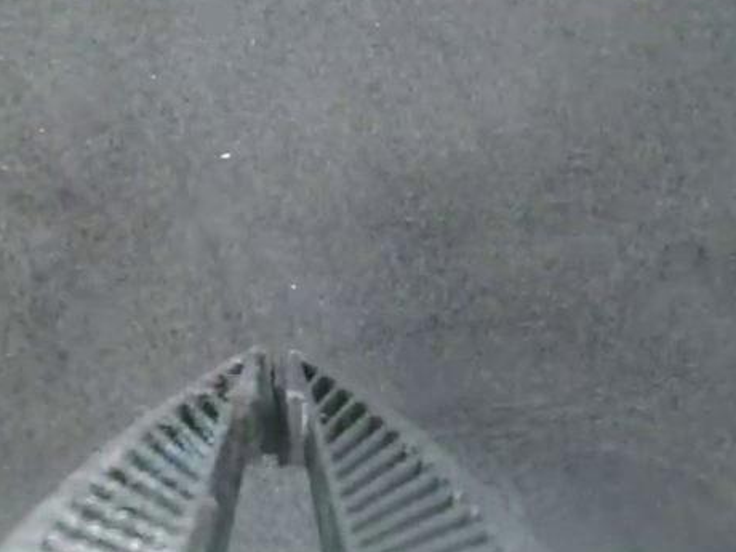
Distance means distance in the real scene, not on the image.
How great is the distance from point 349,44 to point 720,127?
7.9 cm

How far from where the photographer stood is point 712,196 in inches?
6.13

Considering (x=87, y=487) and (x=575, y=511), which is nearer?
(x=87, y=487)

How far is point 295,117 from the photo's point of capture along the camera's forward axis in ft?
0.51

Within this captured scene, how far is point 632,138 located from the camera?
0.16m

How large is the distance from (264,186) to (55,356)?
2.31 inches

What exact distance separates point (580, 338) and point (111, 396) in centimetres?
10.0

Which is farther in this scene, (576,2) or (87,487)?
(576,2)

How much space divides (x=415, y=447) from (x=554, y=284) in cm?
6.4

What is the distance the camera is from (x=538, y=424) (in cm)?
15.3

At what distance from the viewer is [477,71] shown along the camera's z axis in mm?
157

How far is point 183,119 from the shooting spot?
15.7cm

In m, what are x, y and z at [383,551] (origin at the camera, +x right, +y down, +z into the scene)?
(0.002, 0.033, 0.086)

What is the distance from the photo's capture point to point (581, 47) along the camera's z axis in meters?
0.16

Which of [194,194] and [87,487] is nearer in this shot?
[87,487]

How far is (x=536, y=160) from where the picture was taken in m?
0.16

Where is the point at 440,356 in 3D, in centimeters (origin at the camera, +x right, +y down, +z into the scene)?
(1.5, 1.7, 15.3)

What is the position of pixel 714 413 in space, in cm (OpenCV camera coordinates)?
(7.1, 2.8, 15.5)

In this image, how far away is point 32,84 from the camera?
15.7 cm

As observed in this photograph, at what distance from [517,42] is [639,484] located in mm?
96
